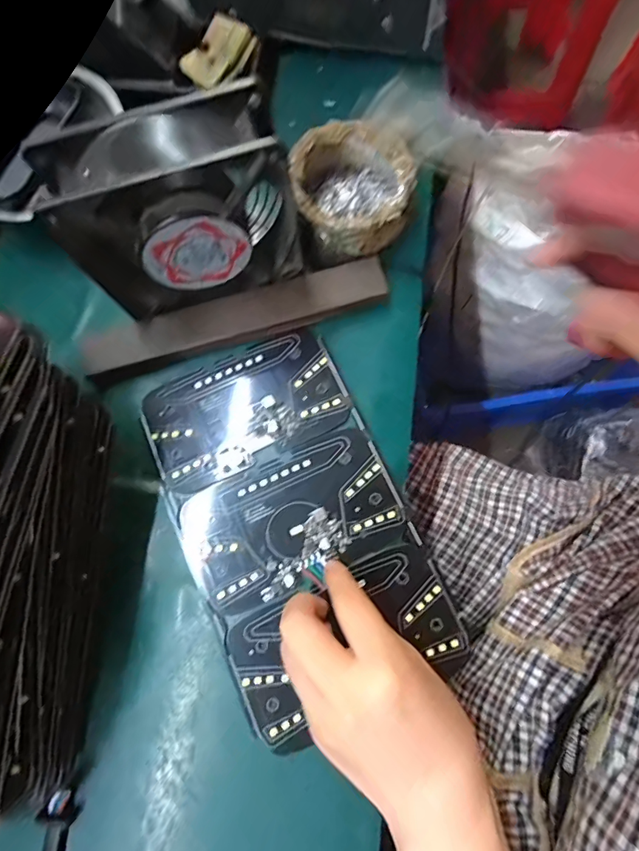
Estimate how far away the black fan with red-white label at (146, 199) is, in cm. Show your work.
Endpoints: (38, 217), (282, 147)
Physical span ≈ 14.4 cm
Span in pixels = √((282 − 38)² + (217 − 147)²) = 254 px
Focal length ≈ 430 px
Depth = focal length × physical span / span in pixels = 430 × 14.4 / 254 = 24.4 cm
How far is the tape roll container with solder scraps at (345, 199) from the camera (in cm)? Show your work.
Endpoints: (352, 120), (352, 259)
Physical span ≈ 9.7 cm
Span in pixels = 259 − 120 = 139 px
Depth = focal length × physical span / span in pixels = 430 × 9.7 / 139 = 30.0 cm
